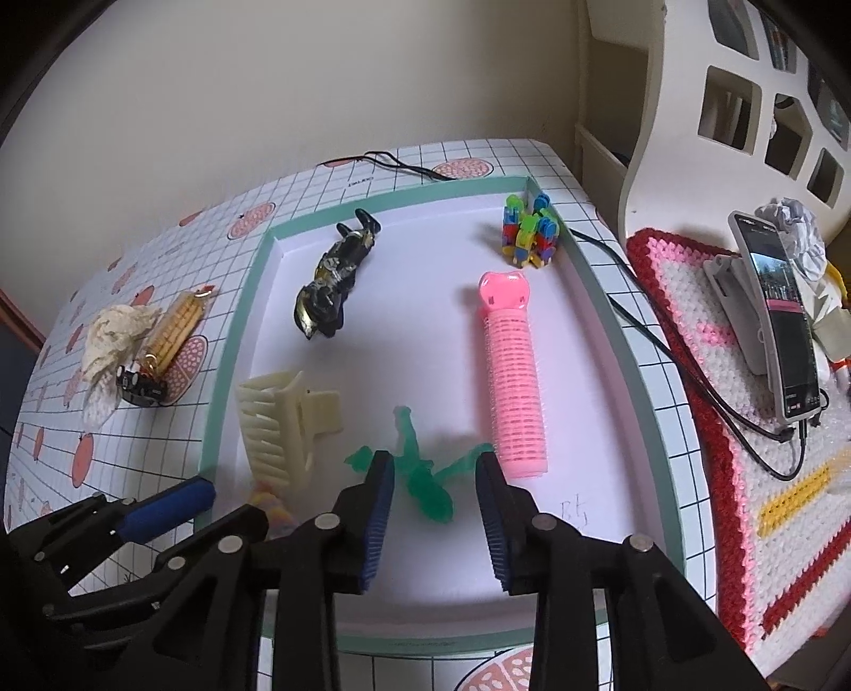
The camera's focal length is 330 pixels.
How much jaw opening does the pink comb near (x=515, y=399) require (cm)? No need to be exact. 2 cm
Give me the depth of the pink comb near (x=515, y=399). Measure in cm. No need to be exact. 14 cm
